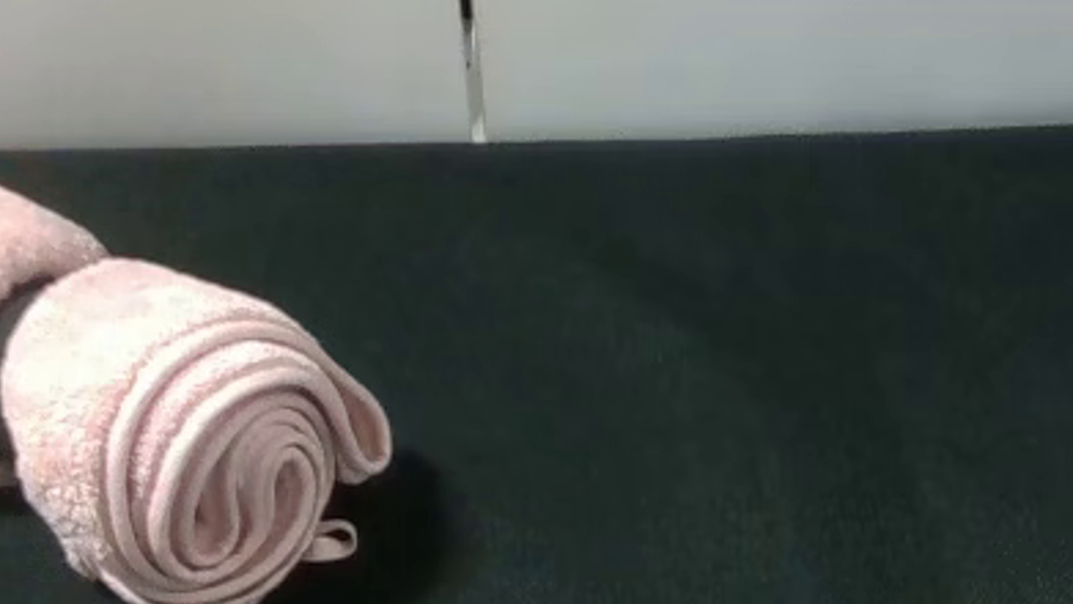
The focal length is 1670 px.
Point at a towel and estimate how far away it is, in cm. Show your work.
Location: (185, 429)
Opposite edges: (39, 511), (145, 263)
Apparent size = sqrt((145 - 39)^2 + (511 - 263)^2) = 270 px
Real size: about 7.8 cm
Distance = focal length * real size / apparent size = 1670 * 7.8 / 270 = 48.2 cm
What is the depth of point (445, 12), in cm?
64.2
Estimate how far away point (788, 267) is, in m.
0.61
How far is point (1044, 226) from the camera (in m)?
0.64
